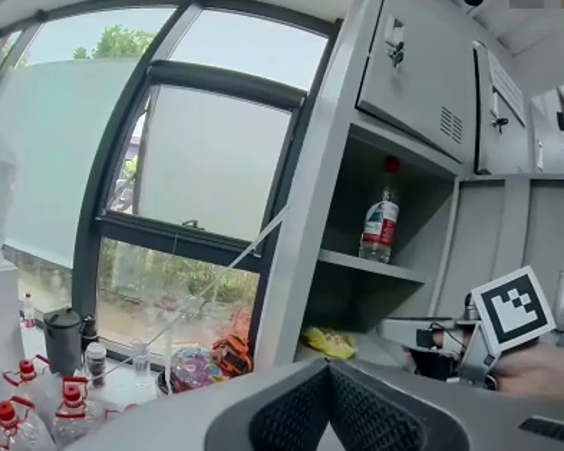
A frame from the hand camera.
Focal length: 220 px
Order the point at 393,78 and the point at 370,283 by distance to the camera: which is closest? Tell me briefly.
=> The point at 393,78 is closer to the camera.
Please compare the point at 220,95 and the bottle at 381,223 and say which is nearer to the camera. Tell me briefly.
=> It's the bottle at 381,223.
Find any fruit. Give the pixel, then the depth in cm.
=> I don't see the fruit anywhere in the frame.
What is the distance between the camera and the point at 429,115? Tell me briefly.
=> It's roughly 34 cm from the lens.
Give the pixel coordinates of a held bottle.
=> I can't answer that: there isn't a held bottle in the photo.
